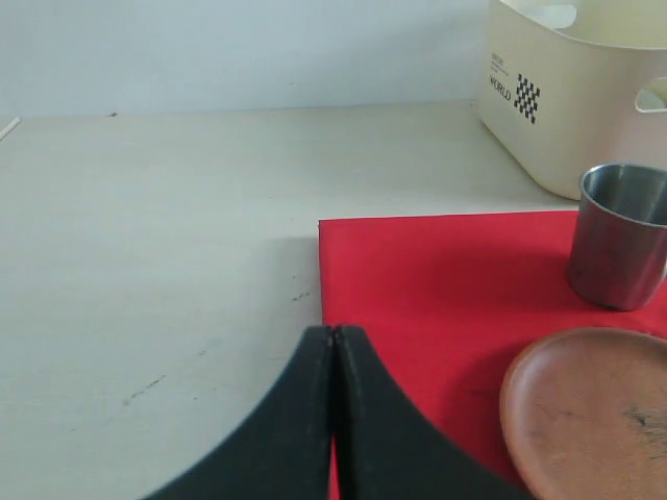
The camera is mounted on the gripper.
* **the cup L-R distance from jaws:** 0.174 m to the right
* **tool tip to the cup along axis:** 0.192 m
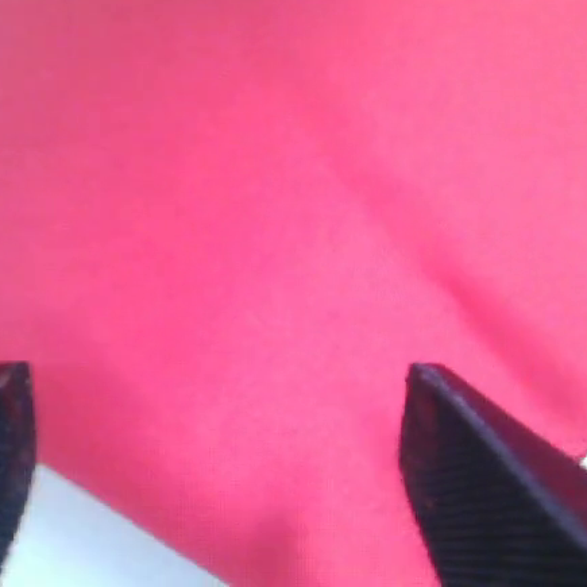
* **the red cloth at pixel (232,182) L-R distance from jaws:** 0.002 m to the right
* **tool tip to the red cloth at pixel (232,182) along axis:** 0.045 m
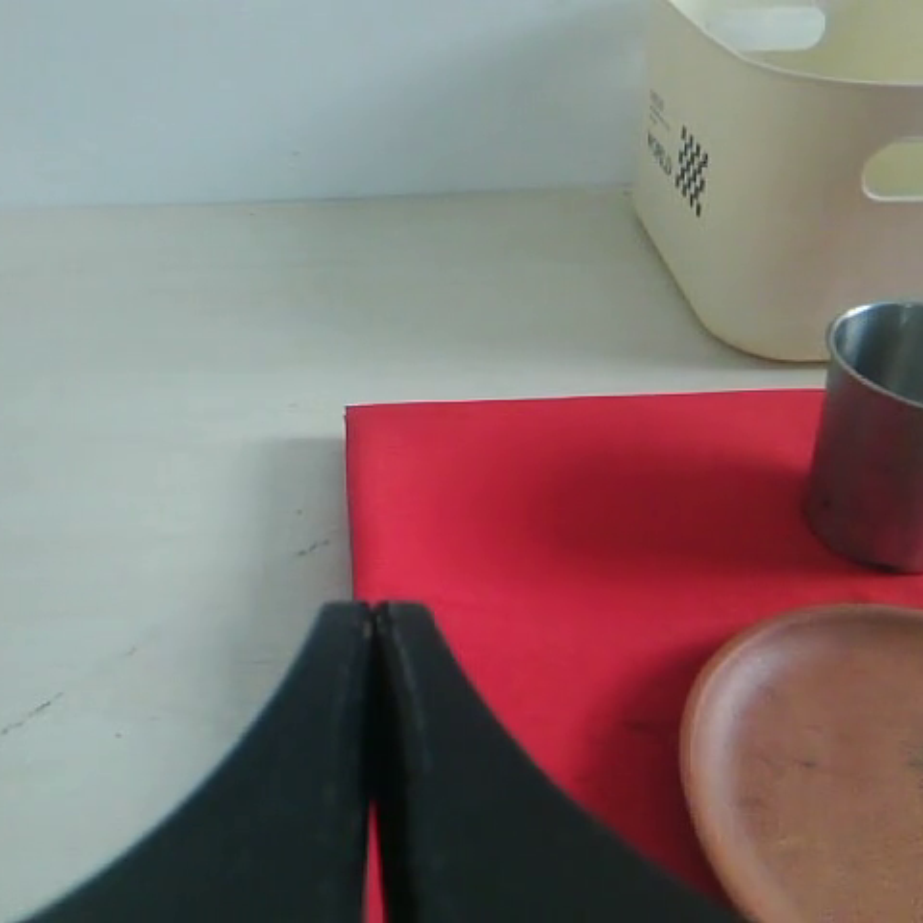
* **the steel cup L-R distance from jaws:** 0.173 m to the right
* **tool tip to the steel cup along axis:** 0.192 m
